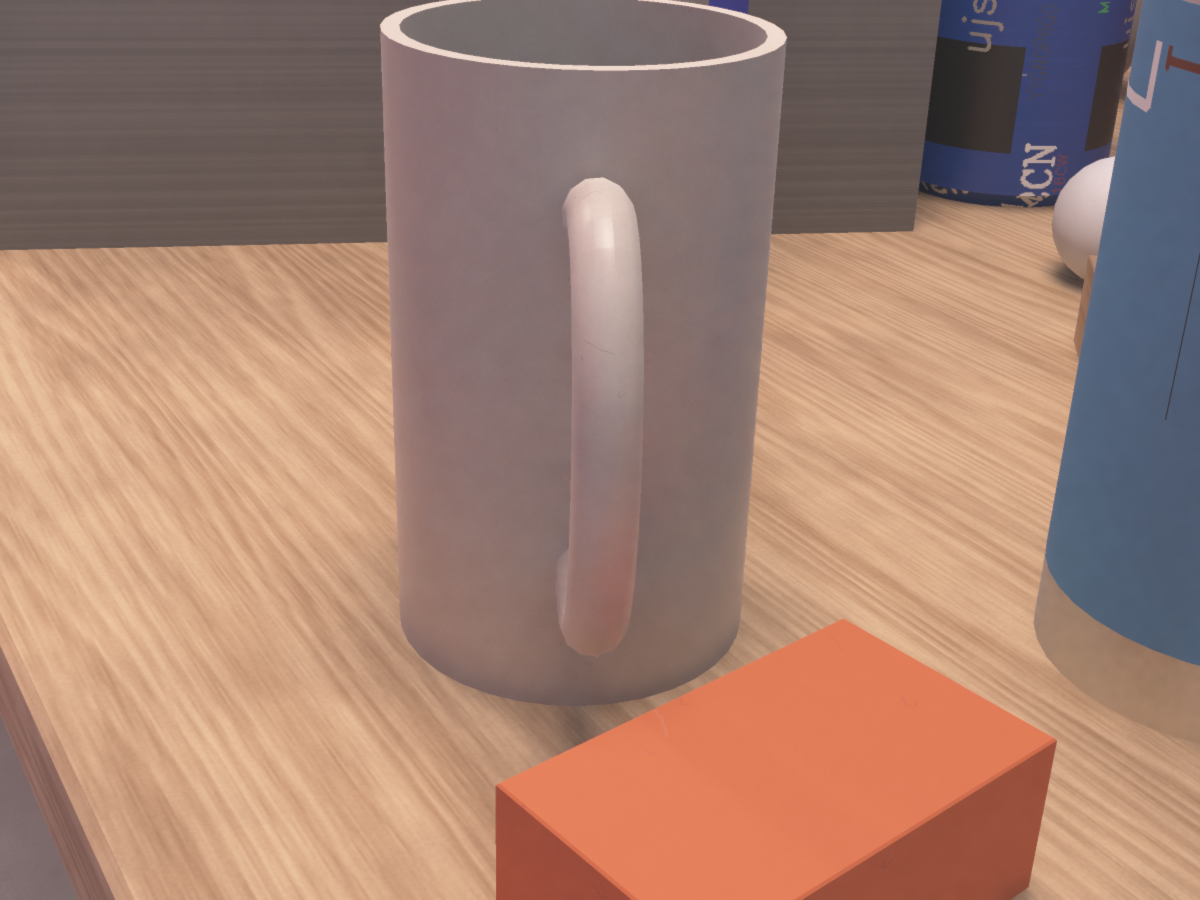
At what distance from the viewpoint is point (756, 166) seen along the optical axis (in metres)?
0.239

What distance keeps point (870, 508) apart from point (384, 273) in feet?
0.631

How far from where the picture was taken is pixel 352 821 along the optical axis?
0.236m

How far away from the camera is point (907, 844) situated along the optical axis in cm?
19.6

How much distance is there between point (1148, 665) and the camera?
0.853 ft

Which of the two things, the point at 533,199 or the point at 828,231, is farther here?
the point at 828,231

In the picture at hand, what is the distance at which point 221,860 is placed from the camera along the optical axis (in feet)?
0.744

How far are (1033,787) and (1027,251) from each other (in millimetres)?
319

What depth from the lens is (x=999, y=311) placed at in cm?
45.0

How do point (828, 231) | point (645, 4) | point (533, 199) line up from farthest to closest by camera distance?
point (828, 231)
point (645, 4)
point (533, 199)

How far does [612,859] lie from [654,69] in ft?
0.360

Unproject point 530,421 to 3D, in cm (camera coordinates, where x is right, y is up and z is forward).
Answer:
(-1.1, 0.5, 24.2)

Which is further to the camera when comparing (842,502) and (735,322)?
(842,502)

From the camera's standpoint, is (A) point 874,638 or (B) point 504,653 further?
(B) point 504,653

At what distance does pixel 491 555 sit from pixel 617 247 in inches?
2.78

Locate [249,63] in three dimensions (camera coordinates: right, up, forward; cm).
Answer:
(-10.6, 11.7, 46.1)

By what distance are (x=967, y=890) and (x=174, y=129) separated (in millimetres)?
350

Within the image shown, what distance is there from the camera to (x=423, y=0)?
46.1 cm

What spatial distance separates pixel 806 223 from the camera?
0.511 meters

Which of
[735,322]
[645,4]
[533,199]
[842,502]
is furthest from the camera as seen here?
[842,502]

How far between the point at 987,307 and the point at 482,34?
0.754 feet

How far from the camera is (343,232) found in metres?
0.488

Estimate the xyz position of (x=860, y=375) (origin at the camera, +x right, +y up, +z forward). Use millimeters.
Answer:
(69, 20, 403)
